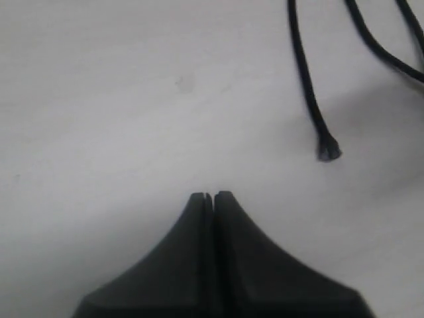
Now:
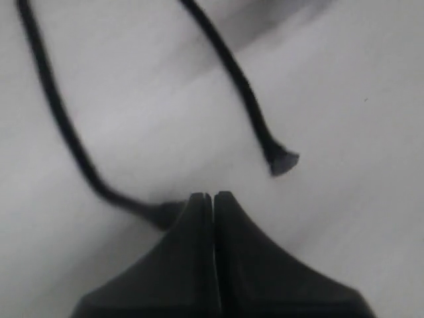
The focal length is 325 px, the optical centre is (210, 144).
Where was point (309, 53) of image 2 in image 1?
out of view
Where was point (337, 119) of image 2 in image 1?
out of view
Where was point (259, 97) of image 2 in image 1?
out of view
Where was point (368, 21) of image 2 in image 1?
out of view
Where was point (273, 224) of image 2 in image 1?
[421, 175]
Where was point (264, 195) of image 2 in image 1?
[419, 153]
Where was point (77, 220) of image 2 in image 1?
[305, 119]
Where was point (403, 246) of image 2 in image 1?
out of view
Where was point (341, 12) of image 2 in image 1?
out of view
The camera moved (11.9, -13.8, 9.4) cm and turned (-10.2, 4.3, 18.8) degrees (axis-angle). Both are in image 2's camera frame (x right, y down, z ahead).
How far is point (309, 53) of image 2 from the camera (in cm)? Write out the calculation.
In image 1: out of view, so can't triangulate
Depth by eye ≈ 23.1 cm
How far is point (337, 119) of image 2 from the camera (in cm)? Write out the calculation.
In image 1: out of view, so can't triangulate
Depth by eye ≈ 23.4 cm
